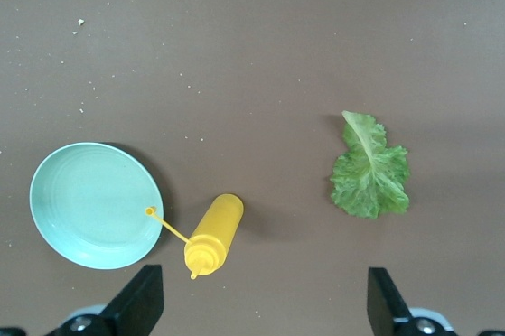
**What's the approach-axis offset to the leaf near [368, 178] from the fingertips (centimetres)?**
32.8 cm

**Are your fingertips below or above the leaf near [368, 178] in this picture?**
below

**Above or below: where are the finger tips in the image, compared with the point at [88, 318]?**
above

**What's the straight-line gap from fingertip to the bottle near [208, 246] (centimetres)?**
23.7 cm

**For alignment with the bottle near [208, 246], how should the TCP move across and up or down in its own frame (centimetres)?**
7.8 cm left, then 7.3 cm down

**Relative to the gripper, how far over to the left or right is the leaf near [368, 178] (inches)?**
4.8 in right

